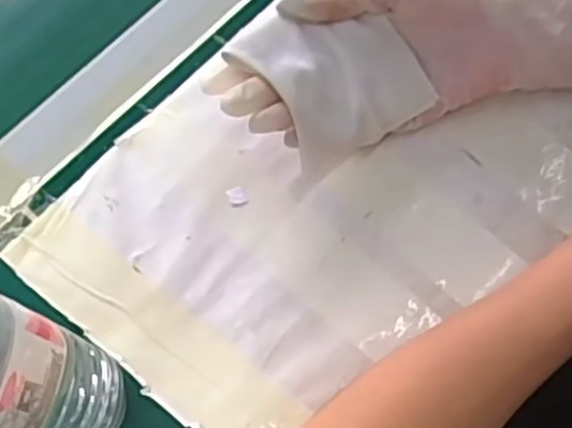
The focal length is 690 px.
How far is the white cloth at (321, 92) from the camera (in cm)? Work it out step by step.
Opposite edges: (276, 10), (374, 145)
Actual size ~ 9.3 cm
Size in the image = sqrt((374 - 276)**2 + (145 - 10)**2) = 167 px
Distance from the camera = focal length * actual size / size in the image = 690 * 9.3 / 167 = 38.4 cm
